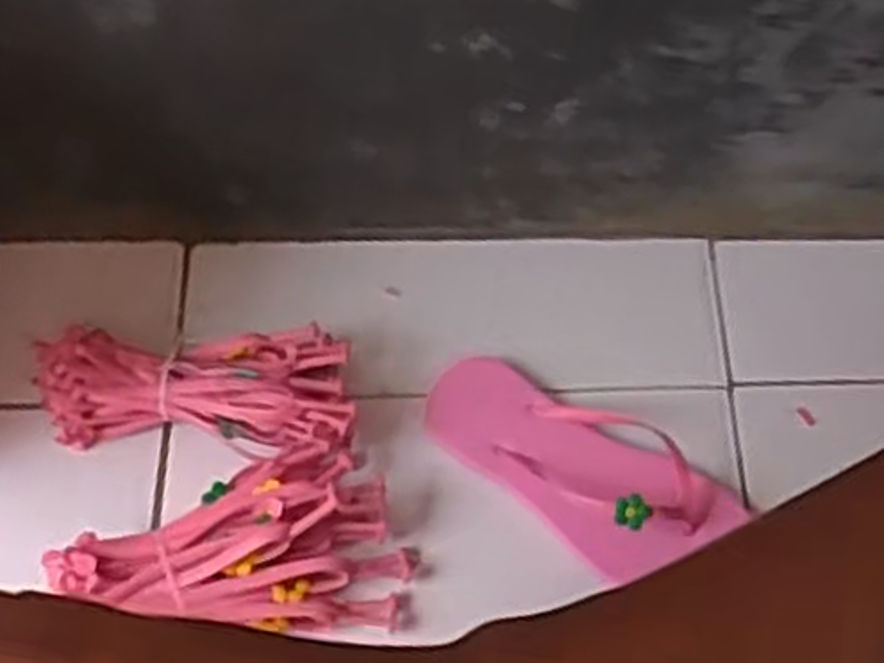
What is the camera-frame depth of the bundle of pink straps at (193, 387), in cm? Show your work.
Opposite edges: (37, 387), (348, 387)
Real size across the line of sight ≈ 21.0 cm
Size in pixels = 348 − 37 = 311 px
Focal length ≈ 1240 px
Distance from the camera = focal length × real size ÷ size in pixels = 1240 × 21.0 ÷ 311 = 83.7 cm
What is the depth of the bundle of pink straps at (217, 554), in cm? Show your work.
Opposite edges: (42, 557), (419, 557)
Real size across the line of sight ≈ 24.3 cm
Size in pixels = 419 − 42 = 377 px
Distance from the camera = focal length × real size ÷ size in pixels = 1240 × 24.3 ÷ 377 = 79.9 cm
